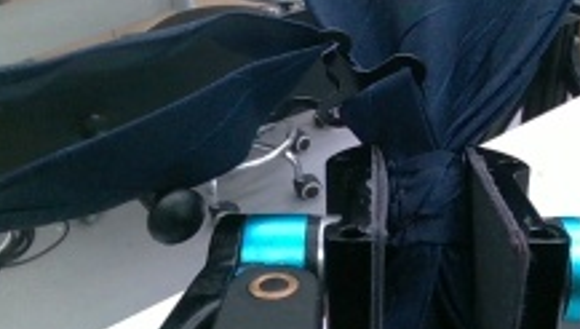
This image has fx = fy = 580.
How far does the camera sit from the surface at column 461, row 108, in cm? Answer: It's about 9.9 centimeters away.
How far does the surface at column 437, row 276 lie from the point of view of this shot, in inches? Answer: 3.5 inches from the camera.
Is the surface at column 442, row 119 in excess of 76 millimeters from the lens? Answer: yes
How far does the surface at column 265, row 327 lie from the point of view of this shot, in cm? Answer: Somewhere near 6.3 centimeters.
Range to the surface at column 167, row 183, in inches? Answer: Maybe 3.9 inches.
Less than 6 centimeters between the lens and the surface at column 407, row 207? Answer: no
